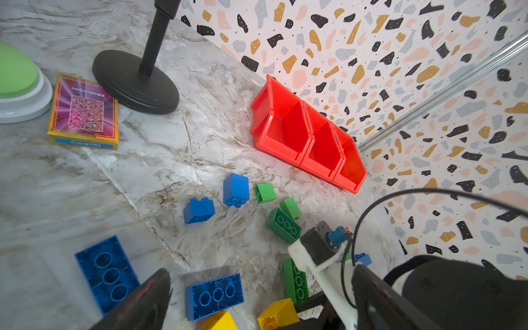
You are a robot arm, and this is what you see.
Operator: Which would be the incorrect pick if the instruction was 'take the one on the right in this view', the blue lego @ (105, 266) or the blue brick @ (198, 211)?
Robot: the blue lego
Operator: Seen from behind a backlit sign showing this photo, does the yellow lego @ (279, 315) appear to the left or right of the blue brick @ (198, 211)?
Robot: left
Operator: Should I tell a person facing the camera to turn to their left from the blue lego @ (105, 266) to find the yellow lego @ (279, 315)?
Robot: yes
